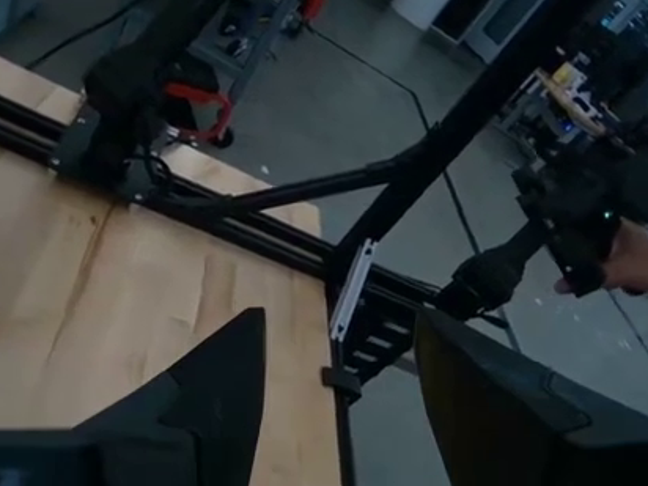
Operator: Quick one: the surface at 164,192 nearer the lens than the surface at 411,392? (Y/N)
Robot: Y
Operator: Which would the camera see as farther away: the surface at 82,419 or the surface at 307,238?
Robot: the surface at 307,238
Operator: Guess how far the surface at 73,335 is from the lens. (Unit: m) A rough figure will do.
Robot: 0.50 meters
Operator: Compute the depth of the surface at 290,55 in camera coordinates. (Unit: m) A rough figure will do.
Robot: 4.18 meters
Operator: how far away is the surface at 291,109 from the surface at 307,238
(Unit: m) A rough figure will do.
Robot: 2.83 meters
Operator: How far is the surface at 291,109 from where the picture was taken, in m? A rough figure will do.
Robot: 3.49 meters
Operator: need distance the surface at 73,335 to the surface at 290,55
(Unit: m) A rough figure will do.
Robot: 4.02 meters
